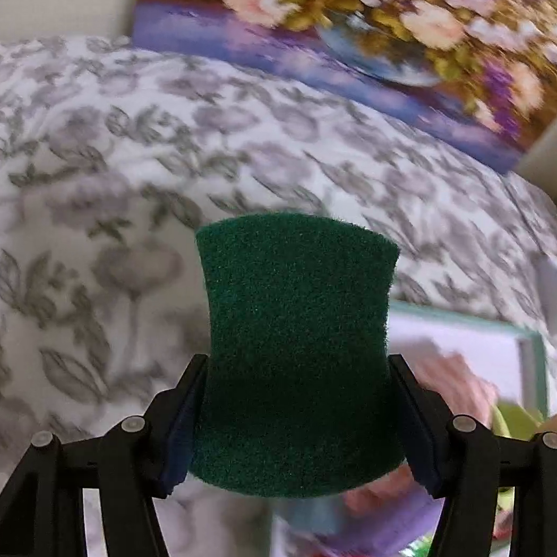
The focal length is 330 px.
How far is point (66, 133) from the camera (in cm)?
24.1
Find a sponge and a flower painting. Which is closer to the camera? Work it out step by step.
Sponge: pixel (297, 406), depth ~ 9.4 cm
Flower painting: pixel (462, 25), depth ~ 26.2 cm
Depths: 9.4 < 26.2
Answer: sponge
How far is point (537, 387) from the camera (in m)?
0.275
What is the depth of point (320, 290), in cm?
10.6
